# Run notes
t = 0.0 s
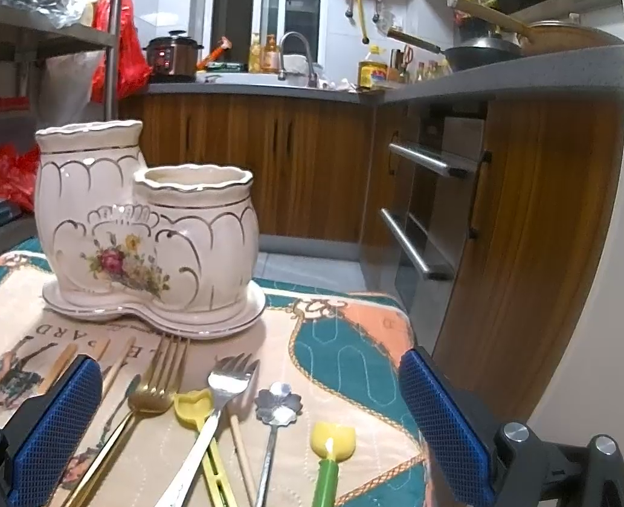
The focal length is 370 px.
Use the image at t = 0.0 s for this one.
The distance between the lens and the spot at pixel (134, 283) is 0.234 m.
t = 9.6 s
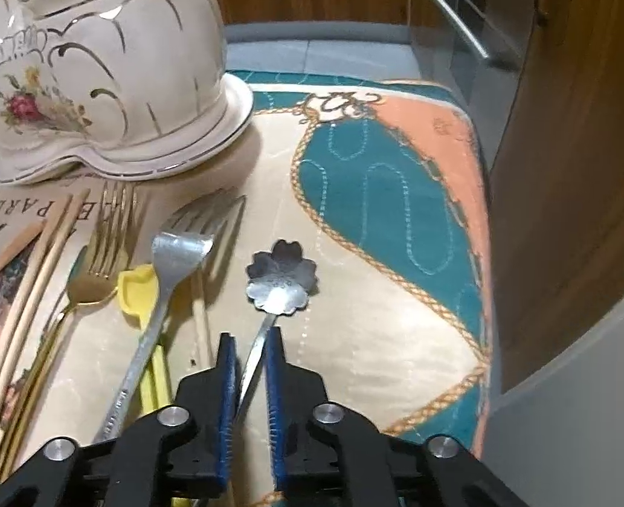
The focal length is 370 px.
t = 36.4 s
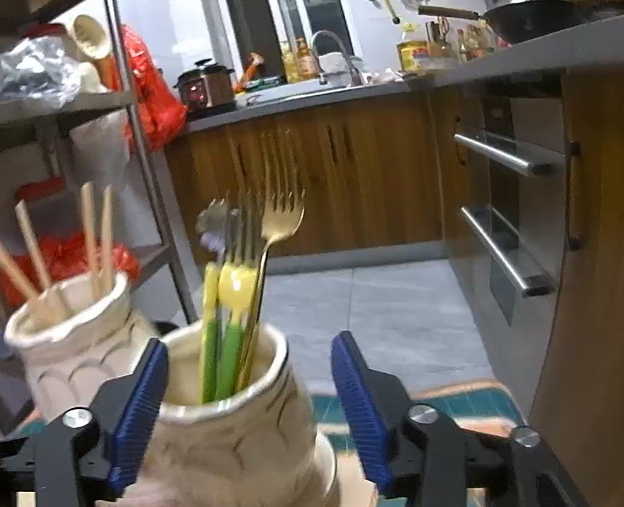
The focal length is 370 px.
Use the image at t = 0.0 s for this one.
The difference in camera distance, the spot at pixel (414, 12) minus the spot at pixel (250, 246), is 1.436 m.
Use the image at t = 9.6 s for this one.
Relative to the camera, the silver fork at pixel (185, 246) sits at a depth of 0.133 m.
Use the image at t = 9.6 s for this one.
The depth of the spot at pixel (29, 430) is 0.101 m.
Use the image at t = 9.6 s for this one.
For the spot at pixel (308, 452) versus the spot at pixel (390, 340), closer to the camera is the spot at pixel (308, 452).
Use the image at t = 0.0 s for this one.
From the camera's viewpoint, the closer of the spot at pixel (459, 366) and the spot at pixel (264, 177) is the spot at pixel (459, 366).
